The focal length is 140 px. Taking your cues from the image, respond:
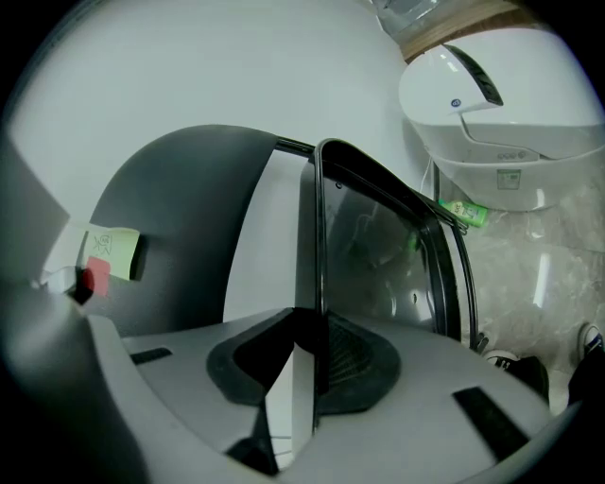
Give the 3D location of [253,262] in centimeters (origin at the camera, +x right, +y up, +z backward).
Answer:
(-8.5, -4.1, -23.6)

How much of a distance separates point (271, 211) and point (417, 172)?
565mm

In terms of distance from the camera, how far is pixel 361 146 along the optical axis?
0.33m

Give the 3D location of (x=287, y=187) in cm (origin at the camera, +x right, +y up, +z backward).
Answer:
(-2.9, 9.2, -25.0)

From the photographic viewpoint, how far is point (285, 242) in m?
0.25

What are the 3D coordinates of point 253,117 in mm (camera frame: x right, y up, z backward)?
(-100, 243, -229)

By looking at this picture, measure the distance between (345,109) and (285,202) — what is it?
1.076 feet

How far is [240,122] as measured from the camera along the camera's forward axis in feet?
0.73

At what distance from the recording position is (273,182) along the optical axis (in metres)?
0.24

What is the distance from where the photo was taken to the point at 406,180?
41.0 centimetres

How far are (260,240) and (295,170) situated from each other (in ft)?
0.47

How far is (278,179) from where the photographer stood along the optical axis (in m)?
0.24

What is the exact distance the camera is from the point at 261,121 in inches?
9.29

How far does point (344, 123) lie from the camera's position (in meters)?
0.30

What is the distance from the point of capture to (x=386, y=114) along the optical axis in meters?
0.36

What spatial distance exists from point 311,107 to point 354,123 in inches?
4.98

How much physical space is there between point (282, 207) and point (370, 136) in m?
0.34
